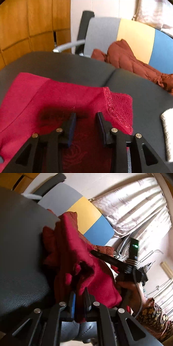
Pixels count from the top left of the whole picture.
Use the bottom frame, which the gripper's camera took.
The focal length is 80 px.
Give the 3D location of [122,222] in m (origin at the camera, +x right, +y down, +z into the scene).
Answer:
(0.586, -0.599, 1.141)

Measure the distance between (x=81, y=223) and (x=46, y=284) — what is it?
1.003 metres

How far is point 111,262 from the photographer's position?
191 millimetres

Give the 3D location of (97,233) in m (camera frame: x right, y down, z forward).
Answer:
(0.154, -0.374, 1.127)

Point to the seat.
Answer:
[7,246]

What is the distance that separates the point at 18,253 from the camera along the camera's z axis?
0.110 meters

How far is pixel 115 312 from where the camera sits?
2.61 inches

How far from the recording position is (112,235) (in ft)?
4.085

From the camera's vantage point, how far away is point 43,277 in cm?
13.1

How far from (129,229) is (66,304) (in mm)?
1535

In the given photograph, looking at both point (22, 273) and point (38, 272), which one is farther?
point (38, 272)

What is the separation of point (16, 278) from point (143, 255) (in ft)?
7.227

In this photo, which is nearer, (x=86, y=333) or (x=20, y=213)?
(x=86, y=333)

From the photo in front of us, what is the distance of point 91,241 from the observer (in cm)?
115.6

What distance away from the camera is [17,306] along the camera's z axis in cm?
6.3

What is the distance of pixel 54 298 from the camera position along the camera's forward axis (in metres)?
0.123

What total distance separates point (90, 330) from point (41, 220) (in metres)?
0.382

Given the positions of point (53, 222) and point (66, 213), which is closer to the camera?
point (53, 222)
